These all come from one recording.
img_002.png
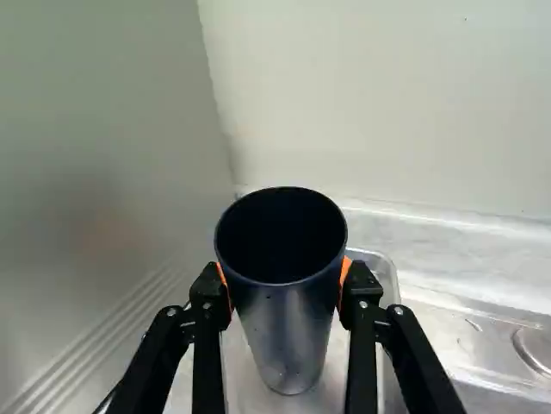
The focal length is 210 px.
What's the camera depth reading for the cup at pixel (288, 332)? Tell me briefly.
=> About 108mm from the camera.
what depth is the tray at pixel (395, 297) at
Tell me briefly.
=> Looks like 240mm.
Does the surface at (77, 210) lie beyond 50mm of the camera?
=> yes
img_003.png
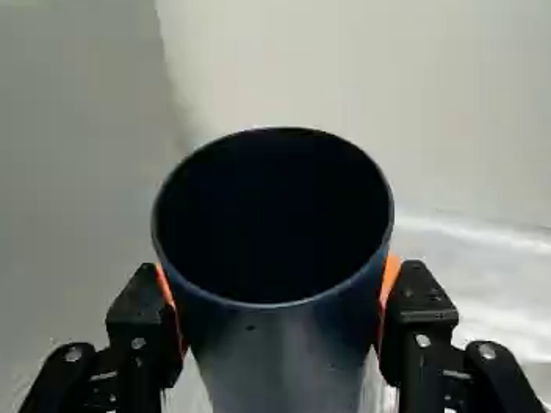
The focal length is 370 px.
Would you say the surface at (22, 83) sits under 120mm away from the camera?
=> no
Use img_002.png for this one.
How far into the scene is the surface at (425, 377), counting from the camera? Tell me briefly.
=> Around 85mm.
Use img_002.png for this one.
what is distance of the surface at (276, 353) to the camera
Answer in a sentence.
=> It's roughly 125mm from the lens.
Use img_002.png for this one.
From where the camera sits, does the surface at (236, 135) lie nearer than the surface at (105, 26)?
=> no
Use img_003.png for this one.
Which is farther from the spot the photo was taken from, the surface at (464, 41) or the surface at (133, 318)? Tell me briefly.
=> Farther: the surface at (464, 41)
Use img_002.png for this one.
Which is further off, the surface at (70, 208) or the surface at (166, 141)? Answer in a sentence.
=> The surface at (166, 141) is the more distant one.
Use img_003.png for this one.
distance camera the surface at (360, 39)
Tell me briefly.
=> 333mm.
